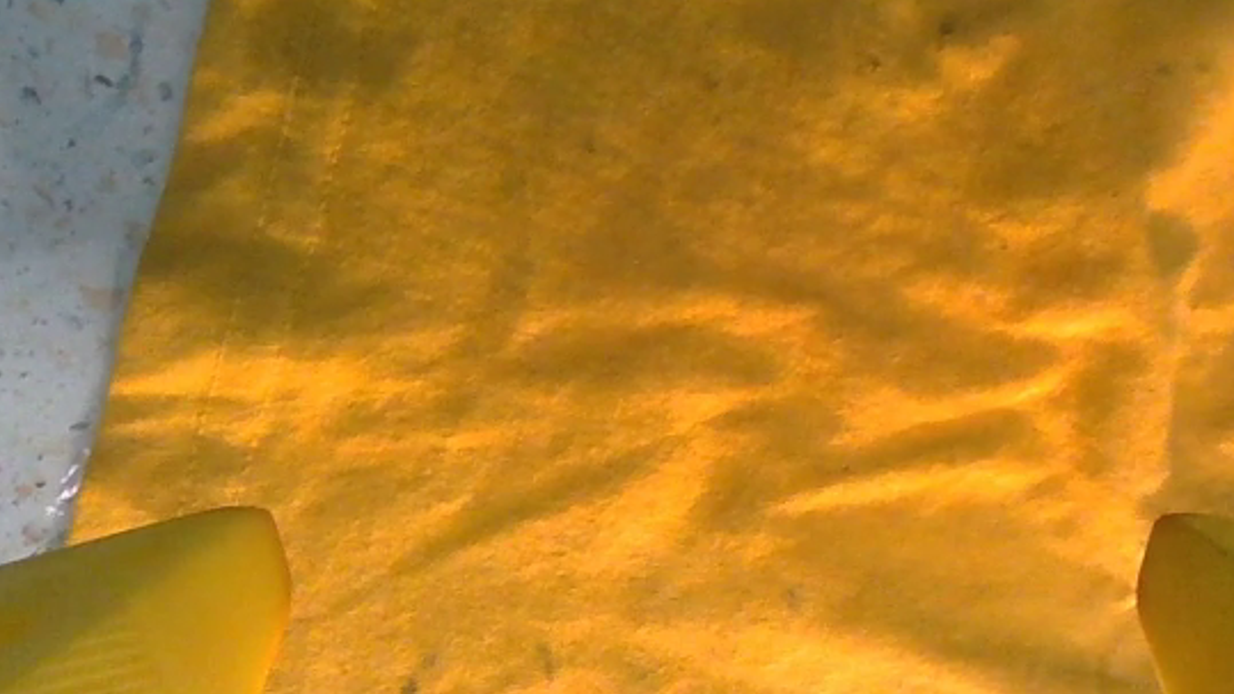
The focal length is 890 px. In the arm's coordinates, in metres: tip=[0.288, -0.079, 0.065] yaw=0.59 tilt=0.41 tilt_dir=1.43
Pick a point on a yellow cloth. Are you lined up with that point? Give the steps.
Yellow cloth: at (720, 269)
Going straight down, the gripper lands at: (618, 395)
Gap right in the picture ≈ 0.017 m
Gap up in the picture ≈ 0.020 m
Picture right, in the arm's axes = (cos(yaw), sin(yaw)) = (cos(0.59), sin(0.59)) = (0.831, 0.556)
Picture up, in the arm's axes = (-sin(yaw), cos(yaw)) = (-0.556, 0.831)
Move = gap right × picture right + gap up × picture up = 0.017 × (0.831, 0.556) + 0.020 × (-0.556, 0.831) = (0.003, 0.026) m
Goal = tip + move = (0.288, -0.079) + (0.003, 0.026) = (0.291, -0.053) m
Length of the move = √(0.003² + 0.026²) = 0.026 m
Lined up (within 0.02 m)? 0.026 ≥ 0.02, so no
